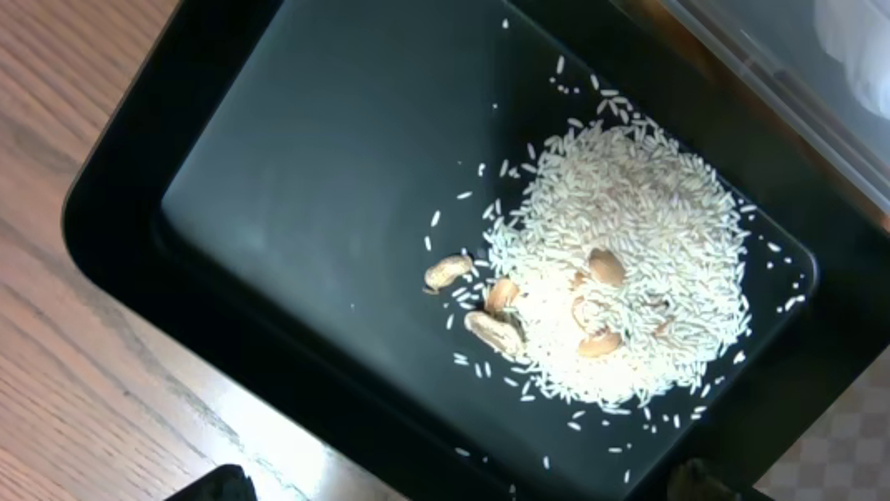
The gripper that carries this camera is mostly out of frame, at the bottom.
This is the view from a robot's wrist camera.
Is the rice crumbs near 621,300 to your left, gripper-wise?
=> no
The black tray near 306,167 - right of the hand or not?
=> no
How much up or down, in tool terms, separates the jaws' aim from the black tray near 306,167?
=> 2.3 centimeters up.
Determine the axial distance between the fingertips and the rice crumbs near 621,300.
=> 13.6 centimeters in the pointing direction.
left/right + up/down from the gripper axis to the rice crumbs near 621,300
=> Go 7.0 centimeters right and 2.8 centimeters down.
